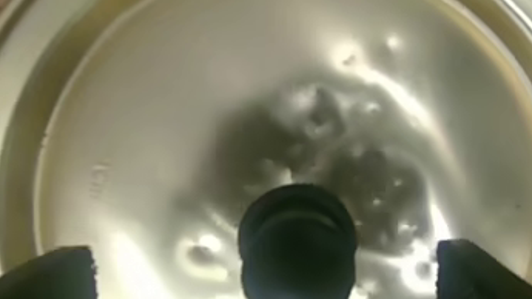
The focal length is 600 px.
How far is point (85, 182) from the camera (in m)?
0.150
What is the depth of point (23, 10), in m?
0.139
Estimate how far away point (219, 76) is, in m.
0.145
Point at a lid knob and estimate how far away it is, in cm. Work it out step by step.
Position in the image: (298, 242)
Edge pixels: (241, 257), (353, 257)
Size in pixels = 353 - 241 = 112 px
True size ~ 2.3 cm
Depth = focal length * true size / size in pixels = 600 * 2.3 / 112 = 12.3 cm
